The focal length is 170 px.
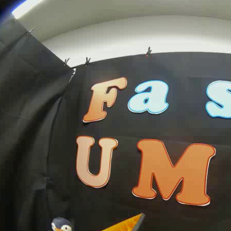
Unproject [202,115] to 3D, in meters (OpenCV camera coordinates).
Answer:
(0.394, -0.007, 0.696)

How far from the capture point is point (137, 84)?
98.1cm

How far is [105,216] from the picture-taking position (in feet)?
2.379

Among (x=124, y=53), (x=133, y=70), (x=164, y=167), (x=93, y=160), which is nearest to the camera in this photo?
(x=164, y=167)

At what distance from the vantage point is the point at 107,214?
724mm

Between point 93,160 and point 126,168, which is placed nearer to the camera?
point 126,168

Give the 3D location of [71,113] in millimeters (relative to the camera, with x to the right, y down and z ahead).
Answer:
(-317, -26, 1179)

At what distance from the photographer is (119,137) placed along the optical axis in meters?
0.868

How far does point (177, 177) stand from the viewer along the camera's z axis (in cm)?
62.5

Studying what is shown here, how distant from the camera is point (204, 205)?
1.684 ft

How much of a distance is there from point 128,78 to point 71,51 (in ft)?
3.793

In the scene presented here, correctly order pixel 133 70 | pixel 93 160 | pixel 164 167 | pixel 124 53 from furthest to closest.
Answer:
pixel 124 53 > pixel 133 70 > pixel 93 160 > pixel 164 167

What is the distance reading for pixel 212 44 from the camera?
1.089m

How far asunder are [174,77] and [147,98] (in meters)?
0.196

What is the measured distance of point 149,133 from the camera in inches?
31.17

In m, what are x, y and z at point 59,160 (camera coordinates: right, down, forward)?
(-0.400, 0.307, 1.061)

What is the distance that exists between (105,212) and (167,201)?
34.6 cm

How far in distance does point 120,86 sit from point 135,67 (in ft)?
0.568

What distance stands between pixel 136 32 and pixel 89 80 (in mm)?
738

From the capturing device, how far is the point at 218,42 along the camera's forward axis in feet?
3.565

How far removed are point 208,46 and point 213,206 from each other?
4.193ft

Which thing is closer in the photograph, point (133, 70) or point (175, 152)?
point (175, 152)

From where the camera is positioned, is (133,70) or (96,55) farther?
(96,55)
